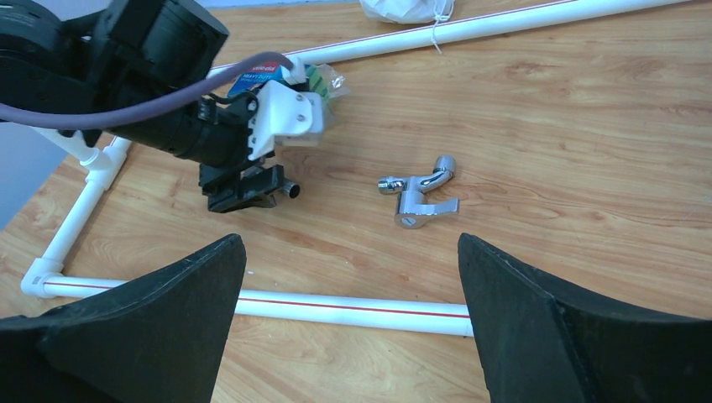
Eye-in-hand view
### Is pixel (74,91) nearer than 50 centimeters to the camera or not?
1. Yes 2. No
1

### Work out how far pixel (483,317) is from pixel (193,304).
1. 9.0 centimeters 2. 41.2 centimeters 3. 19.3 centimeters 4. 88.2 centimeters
1

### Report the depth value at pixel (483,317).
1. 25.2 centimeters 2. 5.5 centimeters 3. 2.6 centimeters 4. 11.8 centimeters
4

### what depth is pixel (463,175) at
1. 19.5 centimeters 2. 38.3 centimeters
2

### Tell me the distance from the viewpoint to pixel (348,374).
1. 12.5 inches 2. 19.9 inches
1

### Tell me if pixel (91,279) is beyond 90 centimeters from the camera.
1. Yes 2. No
2

